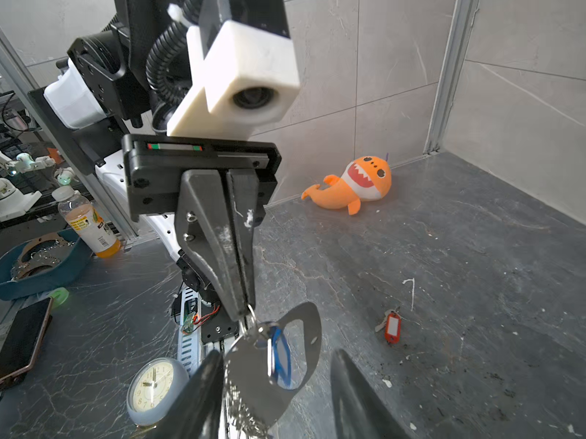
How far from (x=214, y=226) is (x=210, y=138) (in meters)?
0.06

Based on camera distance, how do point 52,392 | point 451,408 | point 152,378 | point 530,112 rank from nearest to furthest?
point 451,408 → point 152,378 → point 52,392 → point 530,112

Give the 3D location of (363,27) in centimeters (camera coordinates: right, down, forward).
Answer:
(17.3, -44.7, 62.7)

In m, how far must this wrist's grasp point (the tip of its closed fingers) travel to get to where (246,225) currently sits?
0.07

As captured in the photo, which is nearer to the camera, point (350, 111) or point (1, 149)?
point (350, 111)

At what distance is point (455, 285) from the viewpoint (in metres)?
0.48

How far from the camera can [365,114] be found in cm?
75.7

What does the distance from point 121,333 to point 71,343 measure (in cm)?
10.8

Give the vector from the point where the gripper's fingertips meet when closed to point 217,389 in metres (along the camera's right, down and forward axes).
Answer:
(-0.019, 0.005, -0.009)

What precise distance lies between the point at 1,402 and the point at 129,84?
0.61 meters

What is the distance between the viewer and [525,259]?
0.50 metres

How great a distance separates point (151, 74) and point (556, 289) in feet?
2.11

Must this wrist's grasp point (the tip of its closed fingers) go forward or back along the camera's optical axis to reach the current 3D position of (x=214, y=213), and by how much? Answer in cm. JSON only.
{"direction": "forward", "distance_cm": 4.0}

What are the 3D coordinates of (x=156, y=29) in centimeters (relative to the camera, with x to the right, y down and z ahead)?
(-8.5, -11.1, 14.8)

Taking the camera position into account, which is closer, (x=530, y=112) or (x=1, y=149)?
(x=530, y=112)

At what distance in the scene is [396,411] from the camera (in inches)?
13.84

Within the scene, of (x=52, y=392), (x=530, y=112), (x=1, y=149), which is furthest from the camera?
(x=1, y=149)

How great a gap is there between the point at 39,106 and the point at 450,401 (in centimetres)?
69.0

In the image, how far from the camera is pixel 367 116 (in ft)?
2.50

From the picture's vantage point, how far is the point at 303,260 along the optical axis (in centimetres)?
56.6

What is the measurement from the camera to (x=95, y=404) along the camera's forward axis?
1.291 ft

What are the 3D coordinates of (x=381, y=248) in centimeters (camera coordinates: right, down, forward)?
(19.4, 6.0, 56.3)

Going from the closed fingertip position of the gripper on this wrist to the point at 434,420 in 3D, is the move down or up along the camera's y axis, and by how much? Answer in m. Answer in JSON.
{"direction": "down", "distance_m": 0.201}

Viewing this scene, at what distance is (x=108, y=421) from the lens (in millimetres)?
374

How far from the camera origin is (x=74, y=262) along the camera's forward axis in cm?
59.7

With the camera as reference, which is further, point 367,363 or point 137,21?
point 367,363

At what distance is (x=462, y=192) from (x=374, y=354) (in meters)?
0.48
